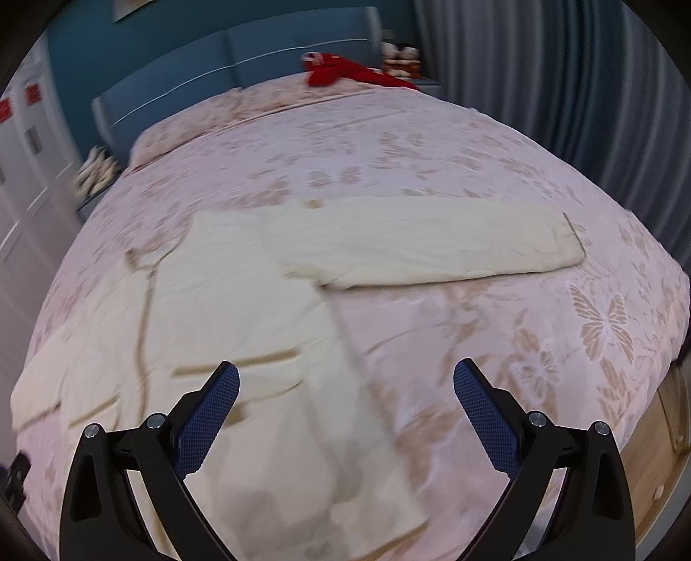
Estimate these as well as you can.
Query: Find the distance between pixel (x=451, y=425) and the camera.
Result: Estimated at 8.2 in.
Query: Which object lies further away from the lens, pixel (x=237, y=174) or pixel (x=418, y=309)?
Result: Pixel (x=237, y=174), I'd say.
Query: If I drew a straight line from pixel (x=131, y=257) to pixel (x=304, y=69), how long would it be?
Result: Straight line: 59.0 in.
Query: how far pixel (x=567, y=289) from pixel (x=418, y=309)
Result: Looks like 8.9 in.
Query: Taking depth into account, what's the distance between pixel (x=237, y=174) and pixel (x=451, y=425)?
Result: I'd say 27.1 in.
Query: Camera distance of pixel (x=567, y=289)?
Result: Depth: 10.9 in.
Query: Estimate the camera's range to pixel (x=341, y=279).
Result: 12.5 in, roughly.
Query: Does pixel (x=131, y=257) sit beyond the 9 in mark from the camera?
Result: yep
